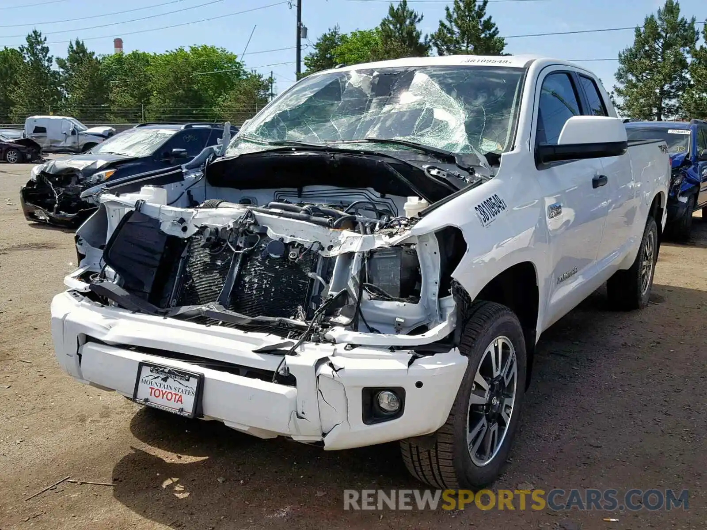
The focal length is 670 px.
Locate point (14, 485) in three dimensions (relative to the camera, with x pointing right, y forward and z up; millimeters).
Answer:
(-1579, 3102, -1026)

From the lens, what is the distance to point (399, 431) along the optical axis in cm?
257

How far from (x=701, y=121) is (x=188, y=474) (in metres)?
11.5

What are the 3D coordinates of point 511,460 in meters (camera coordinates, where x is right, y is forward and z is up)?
(0.80, 3.37, -0.99)

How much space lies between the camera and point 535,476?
10.5 ft

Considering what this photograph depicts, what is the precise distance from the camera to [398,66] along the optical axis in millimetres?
4383

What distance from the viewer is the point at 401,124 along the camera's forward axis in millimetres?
3922

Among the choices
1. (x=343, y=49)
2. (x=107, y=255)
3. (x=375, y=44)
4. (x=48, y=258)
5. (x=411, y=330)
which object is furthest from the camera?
(x=343, y=49)

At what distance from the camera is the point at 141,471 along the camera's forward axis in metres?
3.24

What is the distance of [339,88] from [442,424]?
102 inches

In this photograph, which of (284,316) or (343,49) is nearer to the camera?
(284,316)

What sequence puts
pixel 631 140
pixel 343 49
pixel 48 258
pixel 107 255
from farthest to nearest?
pixel 343 49 > pixel 48 258 > pixel 631 140 > pixel 107 255

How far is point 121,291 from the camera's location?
319 cm

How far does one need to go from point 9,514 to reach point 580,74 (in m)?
4.38

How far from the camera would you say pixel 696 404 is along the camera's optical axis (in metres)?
4.08

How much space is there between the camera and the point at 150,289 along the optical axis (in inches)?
131

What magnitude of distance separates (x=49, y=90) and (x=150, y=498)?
65011mm

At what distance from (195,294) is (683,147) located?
9402 mm

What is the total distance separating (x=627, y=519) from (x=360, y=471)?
1.22 metres

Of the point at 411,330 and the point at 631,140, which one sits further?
the point at 631,140

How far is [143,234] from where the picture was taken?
11.1 ft

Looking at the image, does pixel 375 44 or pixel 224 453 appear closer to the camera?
pixel 224 453

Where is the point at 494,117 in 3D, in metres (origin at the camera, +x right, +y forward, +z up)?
(0.79, 3.73, 0.83)
